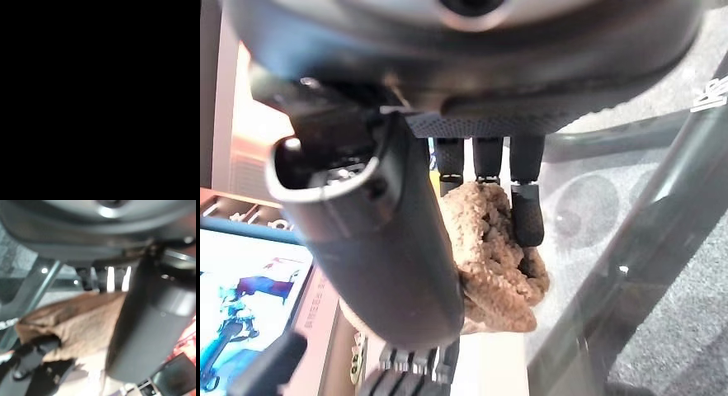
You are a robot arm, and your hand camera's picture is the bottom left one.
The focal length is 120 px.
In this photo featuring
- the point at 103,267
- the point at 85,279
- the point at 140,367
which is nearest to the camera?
the point at 140,367

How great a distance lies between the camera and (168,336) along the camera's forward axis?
5.8 cm

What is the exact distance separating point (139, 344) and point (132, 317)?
0.62 inches

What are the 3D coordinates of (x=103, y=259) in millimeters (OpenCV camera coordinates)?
(3, -24, 77)

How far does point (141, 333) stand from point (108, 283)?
0.361 feet

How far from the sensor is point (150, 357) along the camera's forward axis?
0.217ft

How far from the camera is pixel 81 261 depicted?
0.079 metres

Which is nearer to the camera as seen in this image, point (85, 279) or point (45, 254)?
point (45, 254)

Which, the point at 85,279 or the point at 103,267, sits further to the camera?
the point at 85,279

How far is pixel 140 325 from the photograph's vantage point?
61mm

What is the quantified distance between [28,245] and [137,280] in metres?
0.054

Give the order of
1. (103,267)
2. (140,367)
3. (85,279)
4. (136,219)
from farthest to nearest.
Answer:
(85,279) → (103,267) → (140,367) → (136,219)

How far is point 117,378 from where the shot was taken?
8.5cm

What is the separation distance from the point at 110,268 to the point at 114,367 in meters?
0.097

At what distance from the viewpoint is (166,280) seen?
5.0 cm

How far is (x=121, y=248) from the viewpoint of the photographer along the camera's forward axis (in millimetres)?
64

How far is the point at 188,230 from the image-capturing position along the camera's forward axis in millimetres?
49

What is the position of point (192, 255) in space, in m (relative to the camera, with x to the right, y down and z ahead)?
(0.044, -0.020, 0.054)

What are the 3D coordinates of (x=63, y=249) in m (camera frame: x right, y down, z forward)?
(-0.017, -0.024, 0.066)

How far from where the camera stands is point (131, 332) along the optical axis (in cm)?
6.6

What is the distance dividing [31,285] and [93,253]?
1.021ft

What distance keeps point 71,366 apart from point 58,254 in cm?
20.1
